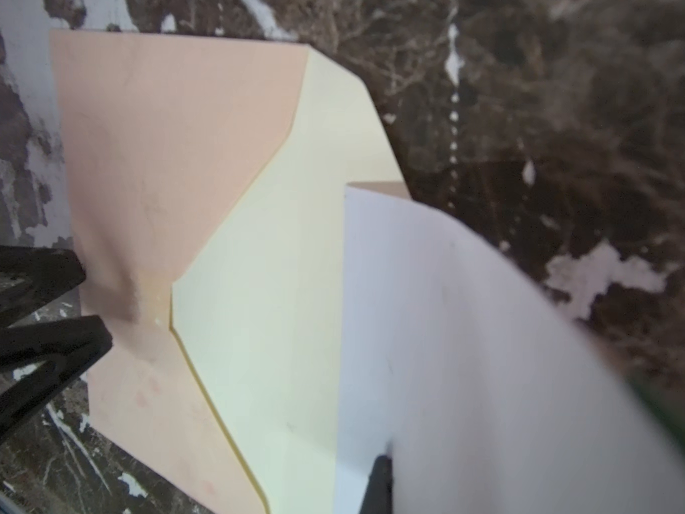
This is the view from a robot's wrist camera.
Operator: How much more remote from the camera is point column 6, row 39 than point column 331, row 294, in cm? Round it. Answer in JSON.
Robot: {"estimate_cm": 6}
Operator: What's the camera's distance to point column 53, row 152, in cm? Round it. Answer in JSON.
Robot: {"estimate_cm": 15}
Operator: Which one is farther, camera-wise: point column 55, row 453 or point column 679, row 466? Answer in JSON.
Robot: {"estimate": "point column 55, row 453"}
